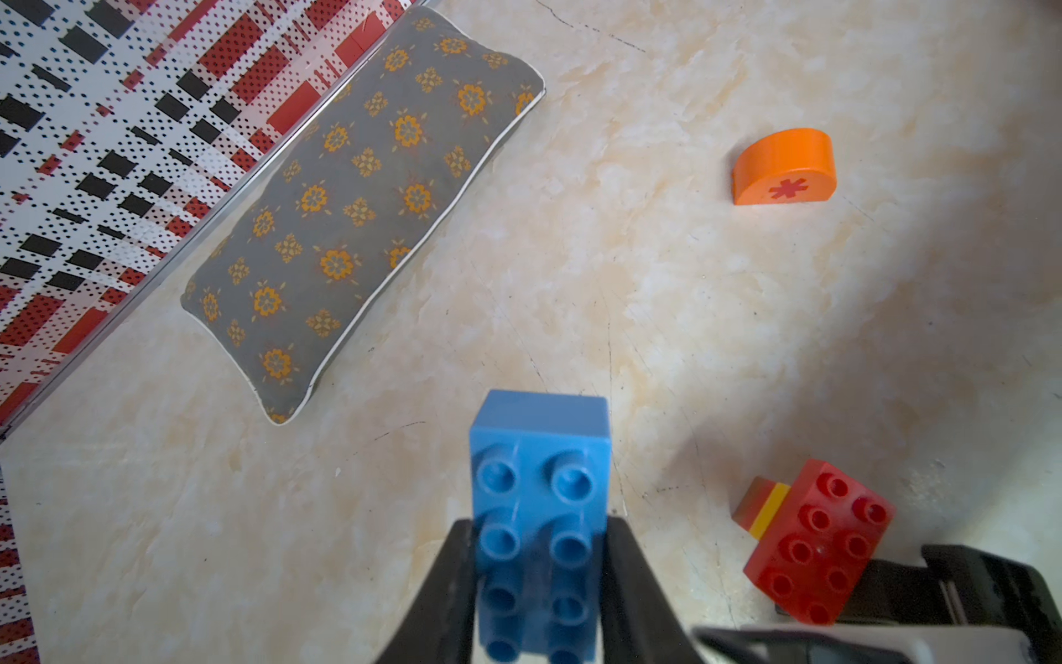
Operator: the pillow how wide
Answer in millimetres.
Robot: around 151 mm
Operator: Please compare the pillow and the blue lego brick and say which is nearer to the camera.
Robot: the blue lego brick
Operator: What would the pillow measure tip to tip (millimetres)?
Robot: around 337 mm
